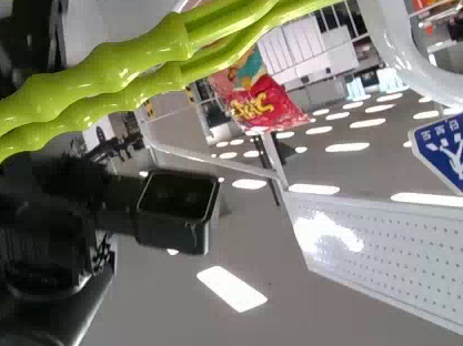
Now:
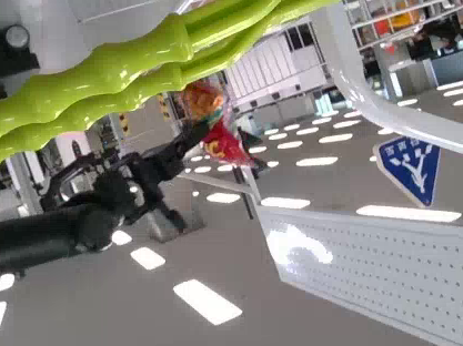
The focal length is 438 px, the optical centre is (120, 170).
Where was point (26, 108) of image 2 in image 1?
moved
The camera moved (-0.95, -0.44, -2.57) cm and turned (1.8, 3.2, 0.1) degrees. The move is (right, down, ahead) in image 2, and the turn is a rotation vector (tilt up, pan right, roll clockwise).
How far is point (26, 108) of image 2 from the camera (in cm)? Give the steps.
Same point in image 1: it moved, so can't triangulate
Depth by eye ~ 13.9 cm
